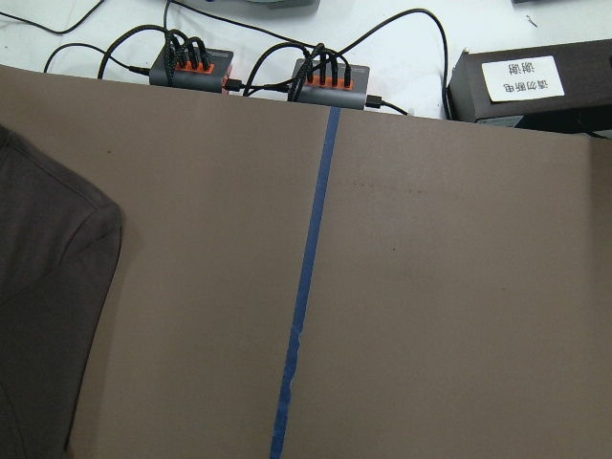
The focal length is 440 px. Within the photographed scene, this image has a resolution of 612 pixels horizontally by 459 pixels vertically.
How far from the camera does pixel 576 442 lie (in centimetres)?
36.0

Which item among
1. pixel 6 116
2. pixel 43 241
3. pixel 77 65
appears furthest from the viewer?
pixel 77 65

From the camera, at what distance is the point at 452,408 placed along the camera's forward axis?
37.0 centimetres

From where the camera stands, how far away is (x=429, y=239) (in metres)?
0.41

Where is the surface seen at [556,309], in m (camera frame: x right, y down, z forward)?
(0.220, 0.072, 0.387)

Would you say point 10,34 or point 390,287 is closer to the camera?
point 390,287

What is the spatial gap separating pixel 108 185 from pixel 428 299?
326mm

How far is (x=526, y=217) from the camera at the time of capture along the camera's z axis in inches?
16.13

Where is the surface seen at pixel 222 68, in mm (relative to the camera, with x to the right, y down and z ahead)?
(-105, -200, 551)

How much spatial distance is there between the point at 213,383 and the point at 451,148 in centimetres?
31.2

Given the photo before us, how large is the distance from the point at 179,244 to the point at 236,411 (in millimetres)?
159

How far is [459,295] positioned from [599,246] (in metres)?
0.14

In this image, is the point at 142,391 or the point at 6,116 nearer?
the point at 142,391

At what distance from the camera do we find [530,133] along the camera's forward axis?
0.43m

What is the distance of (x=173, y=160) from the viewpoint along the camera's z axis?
1.443ft

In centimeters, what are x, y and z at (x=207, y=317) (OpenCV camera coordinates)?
(-8.9, 8.1, 39.8)

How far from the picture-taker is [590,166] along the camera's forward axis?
42.0 cm

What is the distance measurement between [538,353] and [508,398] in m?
0.05

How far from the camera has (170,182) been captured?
1.424 feet

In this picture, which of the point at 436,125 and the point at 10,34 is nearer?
the point at 436,125

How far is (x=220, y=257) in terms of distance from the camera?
412 mm

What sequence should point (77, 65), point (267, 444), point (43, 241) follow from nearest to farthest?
point (267, 444) < point (43, 241) < point (77, 65)

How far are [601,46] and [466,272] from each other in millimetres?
325
